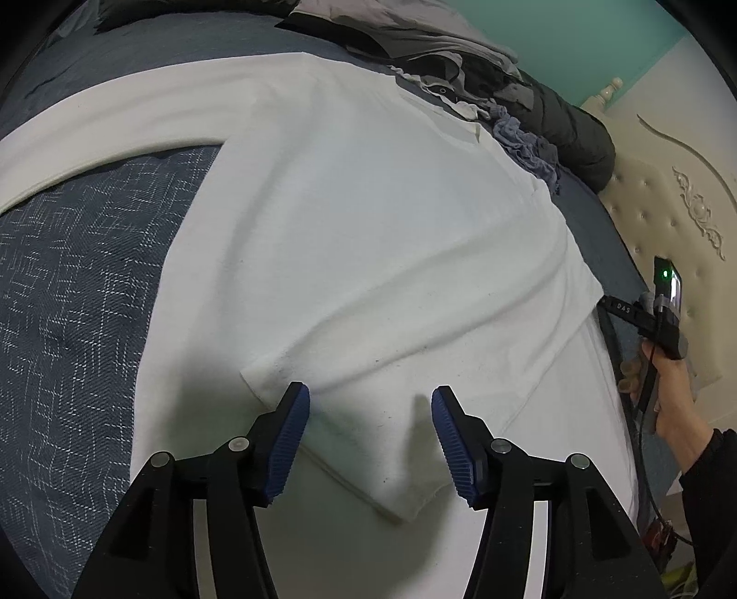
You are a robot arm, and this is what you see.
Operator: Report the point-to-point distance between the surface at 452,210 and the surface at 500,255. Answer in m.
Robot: 0.057 m
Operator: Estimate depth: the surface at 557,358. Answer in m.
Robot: 0.212 m
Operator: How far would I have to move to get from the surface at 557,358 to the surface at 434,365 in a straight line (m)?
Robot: 0.150 m
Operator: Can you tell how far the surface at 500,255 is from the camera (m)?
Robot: 0.224 m
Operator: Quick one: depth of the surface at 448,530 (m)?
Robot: 0.108 m
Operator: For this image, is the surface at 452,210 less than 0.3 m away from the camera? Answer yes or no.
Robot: yes
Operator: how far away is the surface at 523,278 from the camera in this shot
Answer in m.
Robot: 0.228 m
